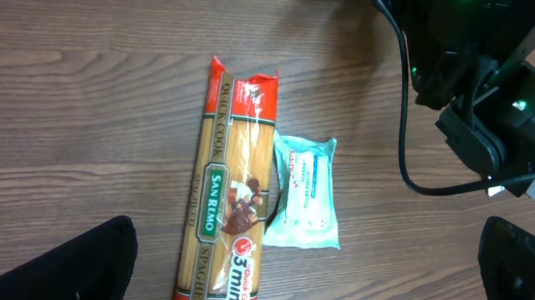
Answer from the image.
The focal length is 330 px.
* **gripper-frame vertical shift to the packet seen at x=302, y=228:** down by 8 in
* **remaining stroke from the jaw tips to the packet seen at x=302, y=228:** 8 in
